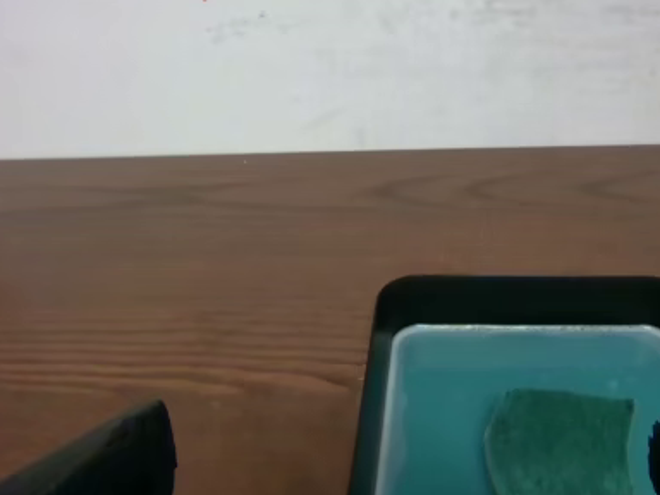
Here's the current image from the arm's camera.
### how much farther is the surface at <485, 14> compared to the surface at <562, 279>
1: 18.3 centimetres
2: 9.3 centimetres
1: 18.3 centimetres

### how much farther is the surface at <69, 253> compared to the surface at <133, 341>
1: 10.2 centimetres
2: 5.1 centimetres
1: 10.2 centimetres

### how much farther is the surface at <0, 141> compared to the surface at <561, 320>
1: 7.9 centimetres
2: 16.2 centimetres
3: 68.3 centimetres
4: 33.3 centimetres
4: 33.3 centimetres

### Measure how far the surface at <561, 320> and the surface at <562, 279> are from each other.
2.7 centimetres.

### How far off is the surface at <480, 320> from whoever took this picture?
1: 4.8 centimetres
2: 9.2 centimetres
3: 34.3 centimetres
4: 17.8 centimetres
3: 34.3 centimetres

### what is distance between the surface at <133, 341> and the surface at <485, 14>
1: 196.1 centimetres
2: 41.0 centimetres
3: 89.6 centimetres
2: 41.0 centimetres

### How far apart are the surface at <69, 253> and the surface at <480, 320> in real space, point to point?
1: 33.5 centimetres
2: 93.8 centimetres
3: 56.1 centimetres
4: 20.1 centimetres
1: 33.5 centimetres

